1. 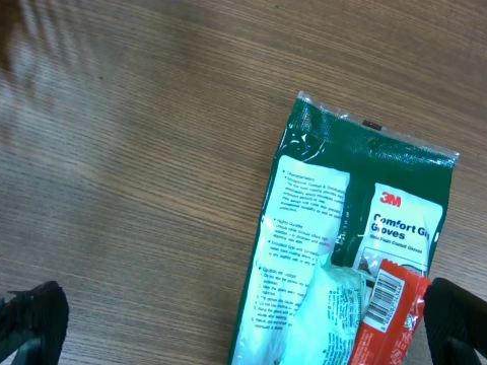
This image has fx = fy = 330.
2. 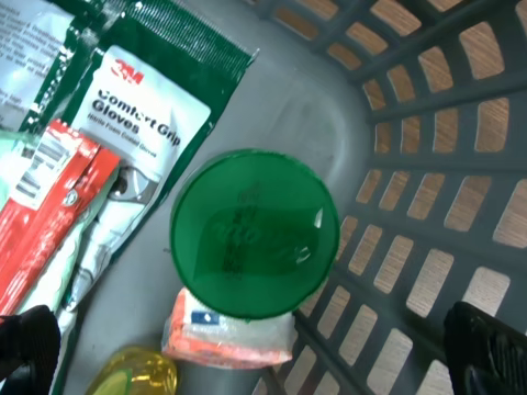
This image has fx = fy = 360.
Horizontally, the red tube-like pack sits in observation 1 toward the right.
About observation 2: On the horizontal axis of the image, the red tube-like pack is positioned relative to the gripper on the left.
